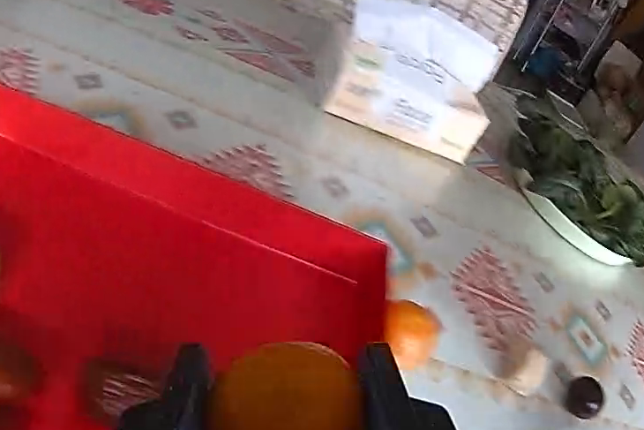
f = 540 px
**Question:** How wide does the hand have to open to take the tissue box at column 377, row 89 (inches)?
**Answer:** 2.3in

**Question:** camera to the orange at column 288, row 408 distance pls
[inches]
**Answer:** 4.1in

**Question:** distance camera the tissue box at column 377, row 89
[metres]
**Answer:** 0.418m

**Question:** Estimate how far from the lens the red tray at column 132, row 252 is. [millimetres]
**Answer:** 259mm

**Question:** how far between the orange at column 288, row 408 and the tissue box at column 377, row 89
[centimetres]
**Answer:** 35.1cm

